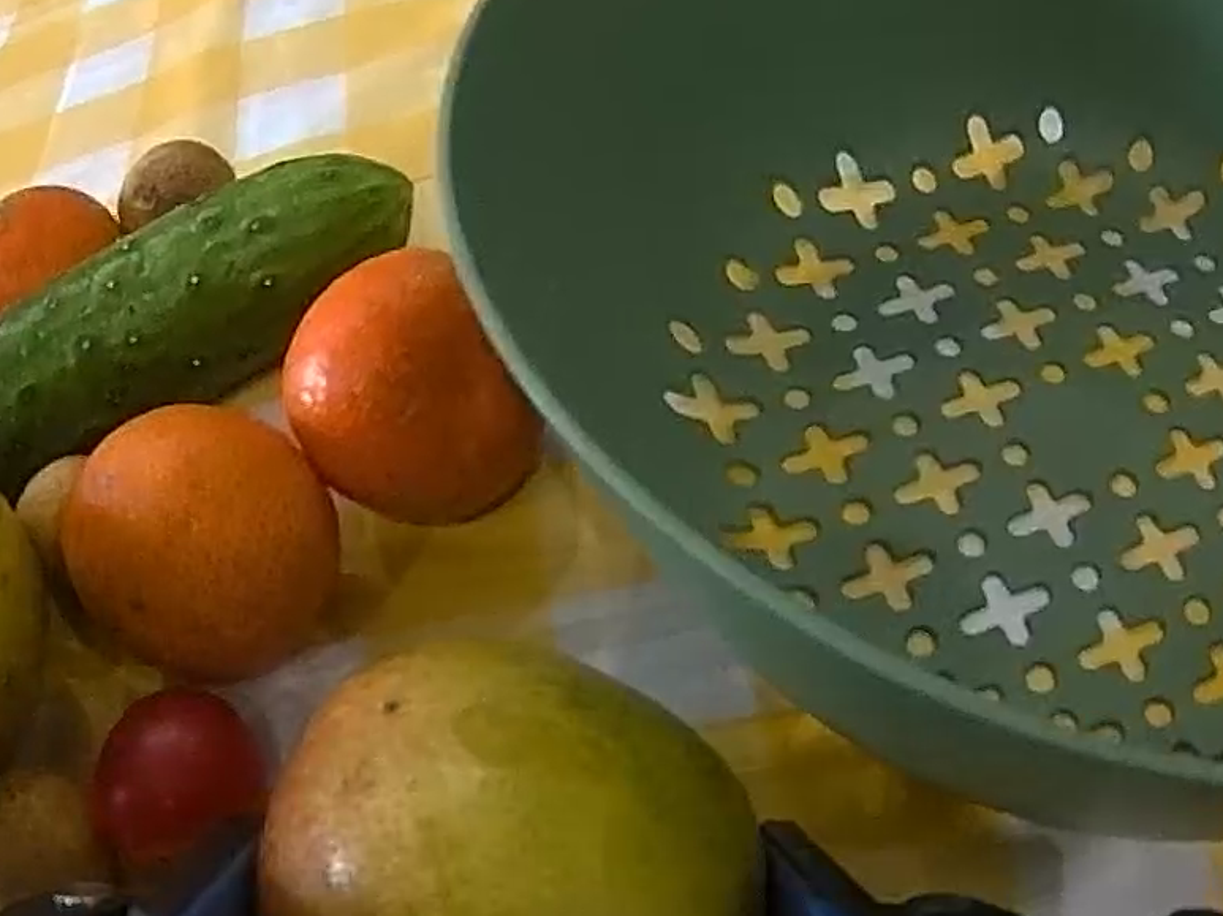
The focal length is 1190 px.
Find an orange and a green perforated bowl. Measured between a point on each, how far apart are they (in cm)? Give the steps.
Orange: at (410, 416), depth ≈ 18.5 cm
Green perforated bowl: at (1139, 309), depth ≈ 20.5 cm
Difference across the image ≈ 14.0 cm
Depth difference = 20.5 - 18.5 = 2.0 cm
Straight-line distance = √(difference across the image² + depth difference²) = √(14.0² + 2.0²) = 14.1 cm
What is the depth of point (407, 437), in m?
0.186
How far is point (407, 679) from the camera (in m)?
0.126
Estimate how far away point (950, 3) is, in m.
0.202
